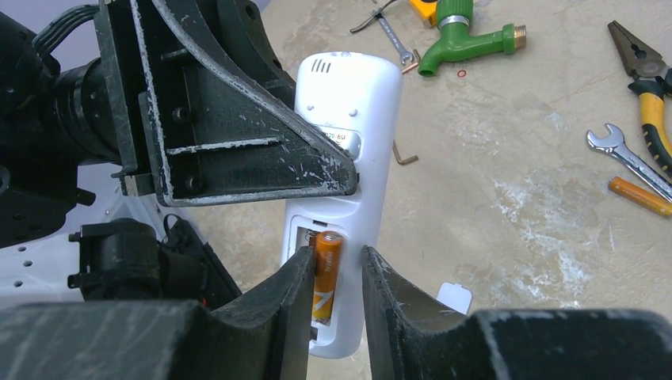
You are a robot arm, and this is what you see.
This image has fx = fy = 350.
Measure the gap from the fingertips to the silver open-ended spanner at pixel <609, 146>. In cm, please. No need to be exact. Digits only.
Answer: 26
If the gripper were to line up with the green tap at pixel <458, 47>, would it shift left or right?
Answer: right
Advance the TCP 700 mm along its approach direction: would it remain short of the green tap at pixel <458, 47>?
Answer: no
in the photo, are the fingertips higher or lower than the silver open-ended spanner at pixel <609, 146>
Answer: lower
